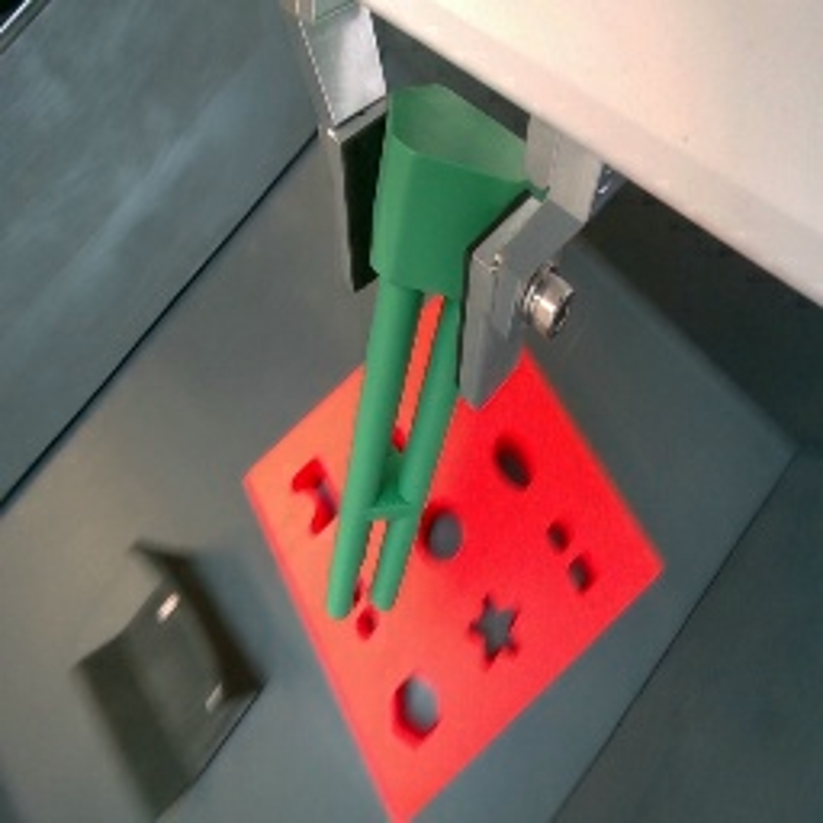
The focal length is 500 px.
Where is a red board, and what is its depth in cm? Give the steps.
Pixel: (551, 548)
Endpoints: (312, 641), (594, 457)
Size in the image = √((594 − 312)² + (641 − 457)²) = 337 px
Actual size ≈ 23.5 cm
Depth = focal length × actual size ÷ size in the image = 500 × 23.5 ÷ 337 = 34.9 cm
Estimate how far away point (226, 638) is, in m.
0.417
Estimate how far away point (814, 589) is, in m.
0.335
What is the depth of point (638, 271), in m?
0.433
